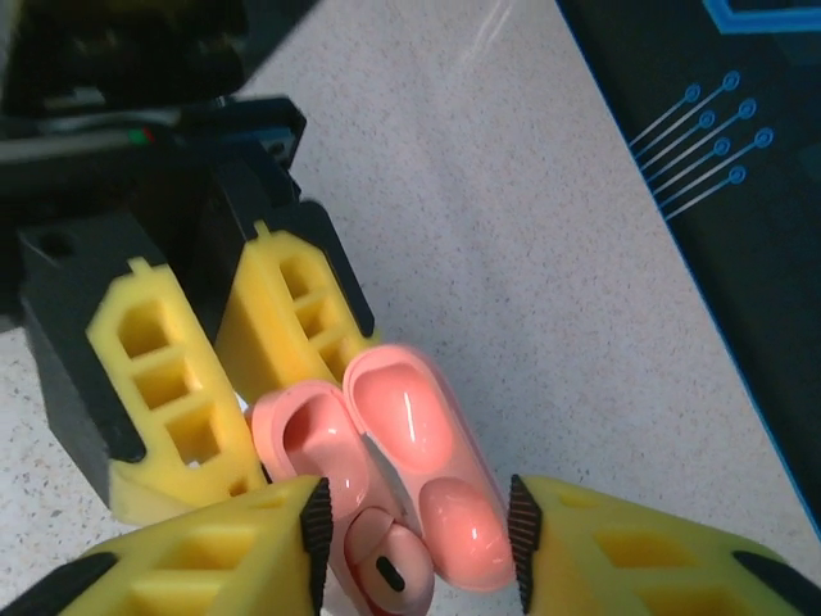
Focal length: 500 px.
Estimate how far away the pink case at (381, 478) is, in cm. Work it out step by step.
Actual size ≈ 4.7 cm
Edges: (338, 387), (433, 586)
Size in pixels = √((433 - 338)² + (586 - 387)²) = 221 px
Depth = focal length · actual size / size in pixels = 500 · 4.7 / 221 = 10.6 cm
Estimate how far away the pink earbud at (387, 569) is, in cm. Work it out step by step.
Actual size ≈ 1.6 cm
Edges: (363, 593), (419, 538)
Size in pixels = √((419 - 363)² + (593 - 538)²) = 78 px
Depth = focal length · actual size / size in pixels = 500 · 1.6 / 78 = 10.3 cm
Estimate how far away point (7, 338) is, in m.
0.314
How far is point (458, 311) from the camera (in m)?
0.452
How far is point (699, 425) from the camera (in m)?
0.513
